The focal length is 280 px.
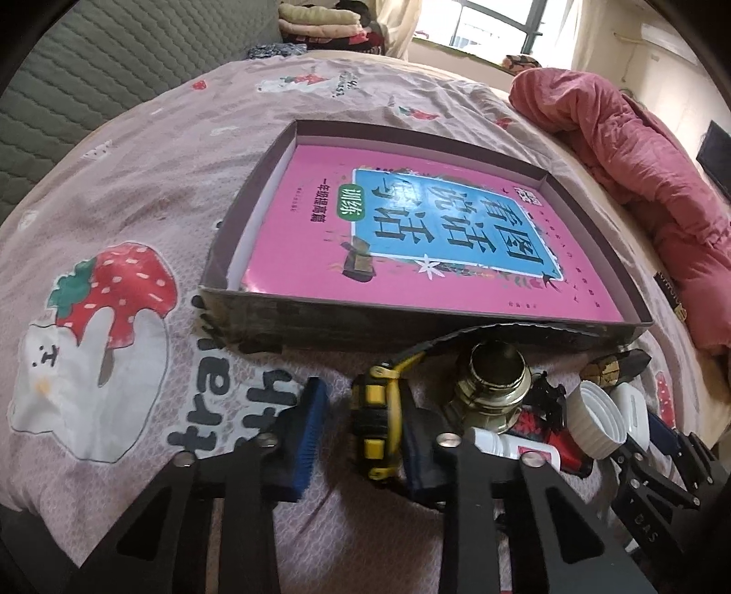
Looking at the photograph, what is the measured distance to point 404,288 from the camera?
0.154m

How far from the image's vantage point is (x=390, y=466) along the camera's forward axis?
0.284 ft

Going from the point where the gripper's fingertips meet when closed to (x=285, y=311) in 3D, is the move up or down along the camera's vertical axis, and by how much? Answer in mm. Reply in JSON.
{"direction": "up", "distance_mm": 35}

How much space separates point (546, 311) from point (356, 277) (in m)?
0.128

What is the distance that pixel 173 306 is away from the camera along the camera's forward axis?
0.126m

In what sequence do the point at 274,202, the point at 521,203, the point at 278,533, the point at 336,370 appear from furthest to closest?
the point at 521,203
the point at 274,202
the point at 336,370
the point at 278,533

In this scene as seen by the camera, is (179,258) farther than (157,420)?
Yes

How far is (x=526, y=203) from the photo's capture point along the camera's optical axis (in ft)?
0.818

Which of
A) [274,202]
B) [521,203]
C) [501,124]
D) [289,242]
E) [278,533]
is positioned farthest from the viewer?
[501,124]

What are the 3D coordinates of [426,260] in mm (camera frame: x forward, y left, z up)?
(169, -41, 33)

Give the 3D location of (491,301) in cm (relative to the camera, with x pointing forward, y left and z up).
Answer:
(15.7, -7.9, 0.7)

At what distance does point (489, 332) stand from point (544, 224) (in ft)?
0.632

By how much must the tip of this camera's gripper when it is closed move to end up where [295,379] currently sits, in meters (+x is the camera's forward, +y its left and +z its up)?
(-0.009, 0.029, 0.005)

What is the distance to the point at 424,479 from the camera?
0.065 meters

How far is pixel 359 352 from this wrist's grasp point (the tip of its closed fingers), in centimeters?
1.6

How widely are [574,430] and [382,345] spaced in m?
0.118

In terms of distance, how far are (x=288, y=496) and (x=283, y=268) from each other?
4.56 inches

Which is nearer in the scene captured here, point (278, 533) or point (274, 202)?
point (278, 533)

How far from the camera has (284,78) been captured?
0.440m

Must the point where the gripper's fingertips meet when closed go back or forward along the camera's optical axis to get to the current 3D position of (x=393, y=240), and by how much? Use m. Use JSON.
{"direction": "forward", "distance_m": 0.045}

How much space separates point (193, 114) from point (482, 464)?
1.654 feet

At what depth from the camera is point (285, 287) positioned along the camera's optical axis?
14.3 centimetres

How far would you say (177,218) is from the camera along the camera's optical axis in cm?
17.2

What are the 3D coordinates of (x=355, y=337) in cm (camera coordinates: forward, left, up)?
(12.4, 0.2, -1.1)

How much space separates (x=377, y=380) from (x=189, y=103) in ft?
1.779

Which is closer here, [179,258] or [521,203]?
[179,258]

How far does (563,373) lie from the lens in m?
0.144
